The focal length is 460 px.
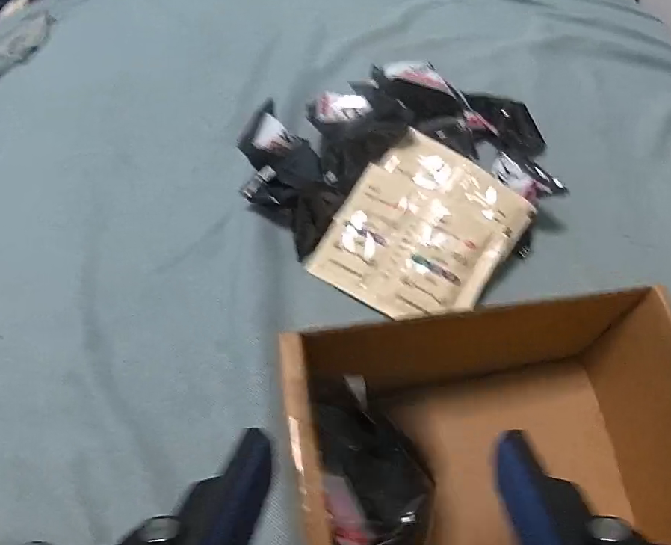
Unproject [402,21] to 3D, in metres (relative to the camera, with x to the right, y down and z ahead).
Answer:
(0.068, -0.289, 0.470)

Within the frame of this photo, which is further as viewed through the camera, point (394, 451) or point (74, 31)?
point (74, 31)

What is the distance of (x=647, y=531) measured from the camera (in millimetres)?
172

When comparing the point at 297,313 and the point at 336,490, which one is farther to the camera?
the point at 297,313

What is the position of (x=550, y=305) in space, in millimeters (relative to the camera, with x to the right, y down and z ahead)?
(90, 13, 179)

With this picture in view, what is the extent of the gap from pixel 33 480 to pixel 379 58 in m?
0.437

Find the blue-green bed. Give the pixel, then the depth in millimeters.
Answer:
(91, 226), 300 millimeters

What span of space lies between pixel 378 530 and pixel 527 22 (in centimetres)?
57.7

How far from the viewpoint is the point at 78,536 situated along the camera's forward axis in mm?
181

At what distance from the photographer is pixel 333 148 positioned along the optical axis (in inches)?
12.34

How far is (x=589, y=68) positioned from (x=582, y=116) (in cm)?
11.9

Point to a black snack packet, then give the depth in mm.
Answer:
(372, 481), 167 mm

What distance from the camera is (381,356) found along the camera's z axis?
191mm

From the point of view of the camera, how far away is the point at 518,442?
100 millimetres

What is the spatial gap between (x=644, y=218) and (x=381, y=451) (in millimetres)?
274

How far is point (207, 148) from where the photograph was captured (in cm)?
34.0

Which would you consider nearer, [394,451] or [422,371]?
[394,451]

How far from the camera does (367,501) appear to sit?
0.162 meters

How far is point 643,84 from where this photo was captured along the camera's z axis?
419 mm
